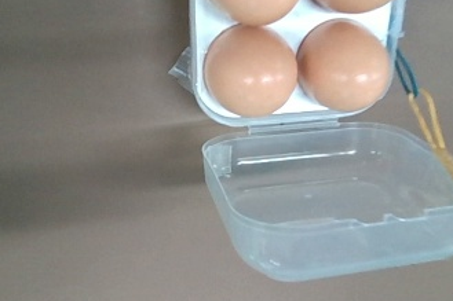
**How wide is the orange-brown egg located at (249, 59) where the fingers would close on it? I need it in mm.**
42 mm

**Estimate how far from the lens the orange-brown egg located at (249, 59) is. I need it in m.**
0.236 m

